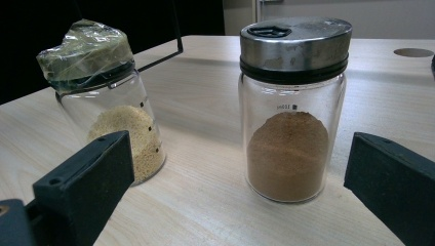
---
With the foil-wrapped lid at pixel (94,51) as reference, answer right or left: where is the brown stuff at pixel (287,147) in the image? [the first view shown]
Right
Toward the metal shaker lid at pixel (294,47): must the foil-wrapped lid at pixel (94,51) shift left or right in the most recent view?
Right
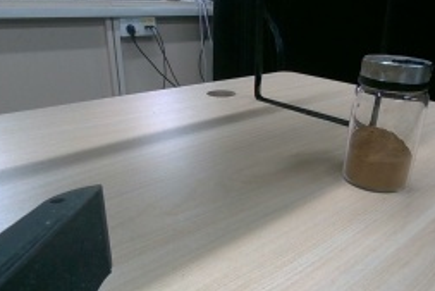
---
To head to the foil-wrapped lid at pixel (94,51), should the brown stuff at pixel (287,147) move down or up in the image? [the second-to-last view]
Up
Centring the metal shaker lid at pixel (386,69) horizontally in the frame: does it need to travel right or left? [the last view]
Left
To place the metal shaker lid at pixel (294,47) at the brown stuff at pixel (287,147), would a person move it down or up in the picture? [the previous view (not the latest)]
Down
